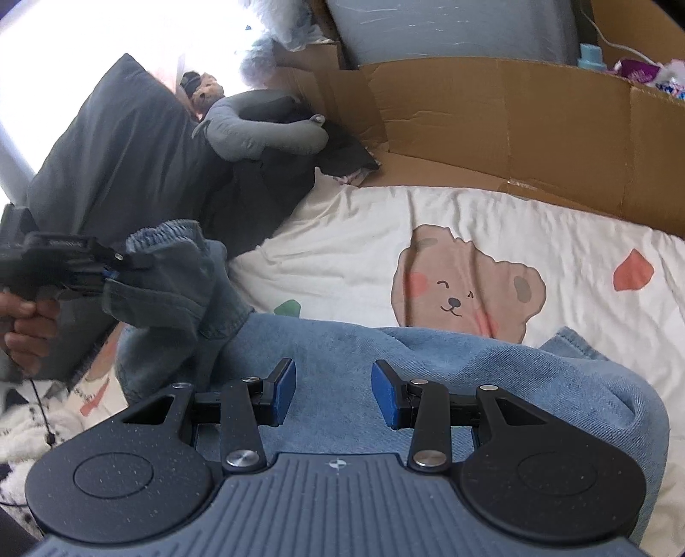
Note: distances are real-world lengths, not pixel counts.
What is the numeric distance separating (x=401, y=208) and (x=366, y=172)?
0.199 metres

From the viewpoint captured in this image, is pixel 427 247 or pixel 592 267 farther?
pixel 427 247

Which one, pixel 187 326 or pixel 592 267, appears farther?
pixel 592 267

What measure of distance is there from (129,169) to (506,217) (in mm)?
727

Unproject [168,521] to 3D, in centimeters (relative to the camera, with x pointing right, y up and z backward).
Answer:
(-2.8, -3.8, -3.7)

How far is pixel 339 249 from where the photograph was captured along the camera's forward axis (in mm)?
485

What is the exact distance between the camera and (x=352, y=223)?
1.692 feet

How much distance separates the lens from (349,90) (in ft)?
2.008

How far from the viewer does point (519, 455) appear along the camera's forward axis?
54 mm

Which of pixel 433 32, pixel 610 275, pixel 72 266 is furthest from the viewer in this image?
pixel 433 32

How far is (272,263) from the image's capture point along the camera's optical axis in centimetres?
51.4

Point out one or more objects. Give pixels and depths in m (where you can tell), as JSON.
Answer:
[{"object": "cardboard box", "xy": [535, 128], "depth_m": 0.378}, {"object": "trousers", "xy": [428, 372]}, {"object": "bed sheet", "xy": [363, 239], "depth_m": 0.480}, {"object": "printed bear", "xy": [462, 283], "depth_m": 0.366}]

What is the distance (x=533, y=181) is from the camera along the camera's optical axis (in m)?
0.447

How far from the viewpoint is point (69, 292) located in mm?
229

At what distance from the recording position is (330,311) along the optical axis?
415 millimetres

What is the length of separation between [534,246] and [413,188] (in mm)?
235

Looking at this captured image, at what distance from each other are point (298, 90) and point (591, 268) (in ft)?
2.404

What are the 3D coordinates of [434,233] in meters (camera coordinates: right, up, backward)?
(0.137, 0.082, -0.436)
